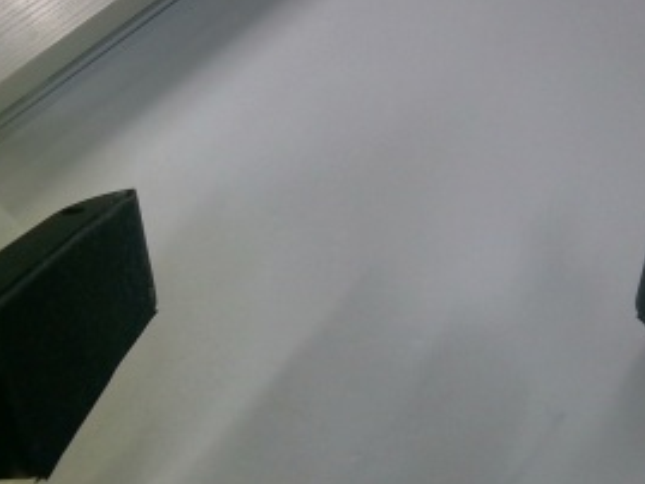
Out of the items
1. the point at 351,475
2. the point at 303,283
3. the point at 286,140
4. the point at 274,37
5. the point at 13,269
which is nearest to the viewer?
the point at 13,269

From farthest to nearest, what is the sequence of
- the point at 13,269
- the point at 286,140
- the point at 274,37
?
the point at 274,37
the point at 286,140
the point at 13,269

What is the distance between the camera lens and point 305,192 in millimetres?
160

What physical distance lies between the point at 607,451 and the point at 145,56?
20.2cm

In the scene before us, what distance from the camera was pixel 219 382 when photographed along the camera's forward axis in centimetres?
13.7

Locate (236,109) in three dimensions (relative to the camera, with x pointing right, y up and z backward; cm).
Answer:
(-3.0, 4.7, -18.3)

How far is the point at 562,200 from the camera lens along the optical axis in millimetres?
141

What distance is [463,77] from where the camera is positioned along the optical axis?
0.17 metres

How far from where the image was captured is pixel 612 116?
150 millimetres

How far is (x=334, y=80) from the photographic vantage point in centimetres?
18.0

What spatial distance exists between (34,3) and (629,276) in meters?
0.23

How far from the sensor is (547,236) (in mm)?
136

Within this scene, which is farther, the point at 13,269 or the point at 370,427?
the point at 370,427

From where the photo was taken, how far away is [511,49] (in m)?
0.17

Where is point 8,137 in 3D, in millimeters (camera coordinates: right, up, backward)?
(-116, 39, -200)

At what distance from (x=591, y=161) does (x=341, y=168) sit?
73 millimetres

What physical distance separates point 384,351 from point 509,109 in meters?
0.09

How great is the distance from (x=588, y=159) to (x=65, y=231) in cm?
13.4

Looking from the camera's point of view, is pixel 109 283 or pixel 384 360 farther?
pixel 384 360

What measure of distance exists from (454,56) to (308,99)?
52 mm

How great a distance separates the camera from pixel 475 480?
0.11m

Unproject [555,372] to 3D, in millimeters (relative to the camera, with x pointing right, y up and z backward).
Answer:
(55, -31, -120)

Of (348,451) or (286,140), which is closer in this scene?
(348,451)
